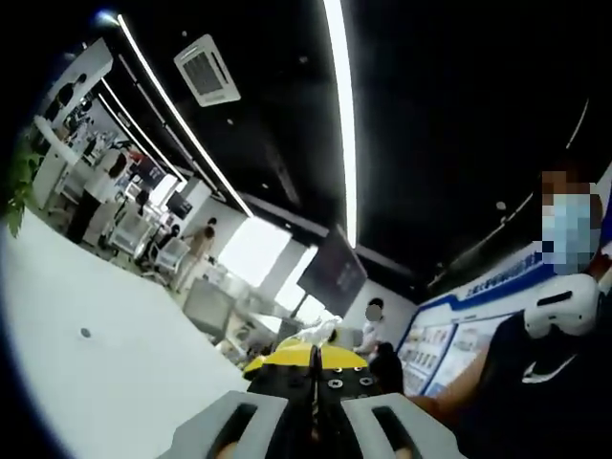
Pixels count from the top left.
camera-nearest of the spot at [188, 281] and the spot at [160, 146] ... the spot at [188, 281]
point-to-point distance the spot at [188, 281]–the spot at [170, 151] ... 475 cm
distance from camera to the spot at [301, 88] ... 153 cm
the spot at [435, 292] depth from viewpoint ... 335 cm
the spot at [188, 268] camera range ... 304 cm
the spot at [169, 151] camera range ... 475 cm
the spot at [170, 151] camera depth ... 475 cm
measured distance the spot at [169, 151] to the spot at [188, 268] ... 472 cm
